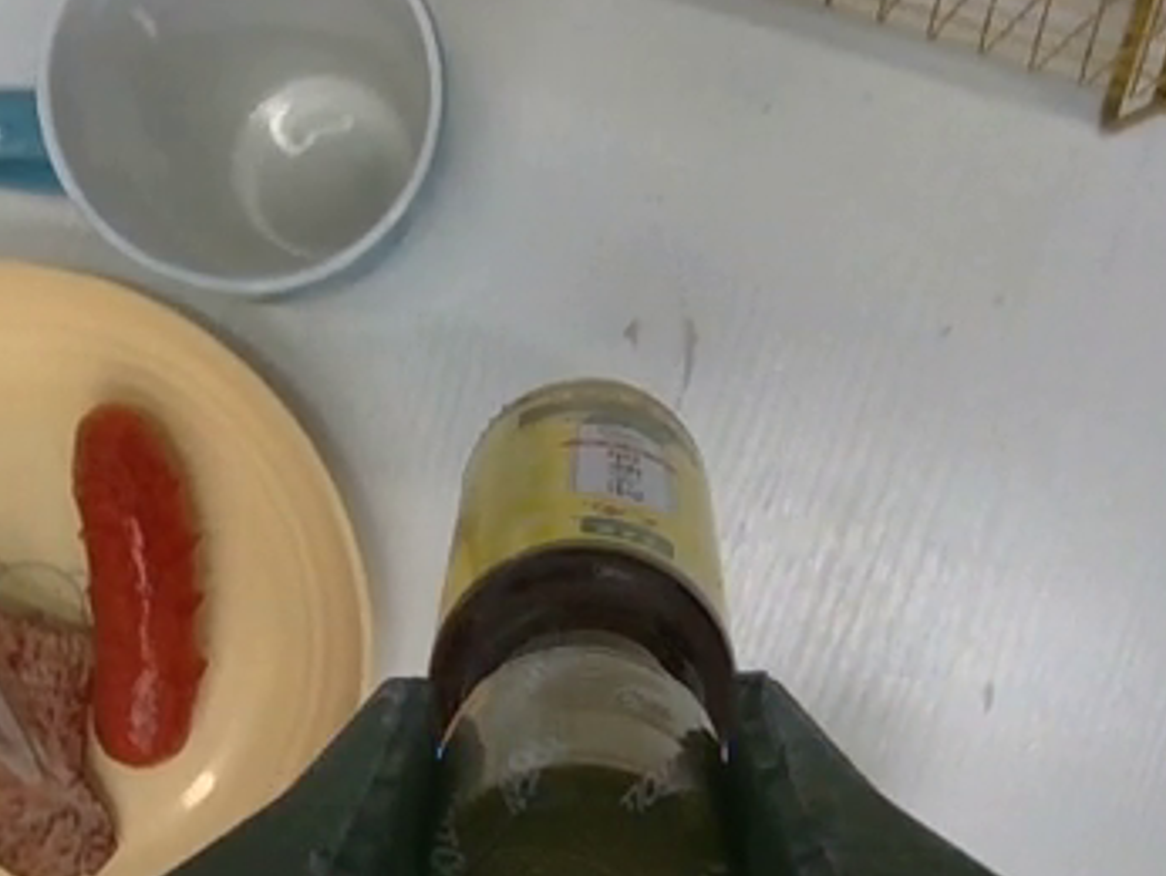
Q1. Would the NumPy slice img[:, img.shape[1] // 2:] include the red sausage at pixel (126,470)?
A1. no

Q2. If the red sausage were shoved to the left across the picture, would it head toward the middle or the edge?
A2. the edge

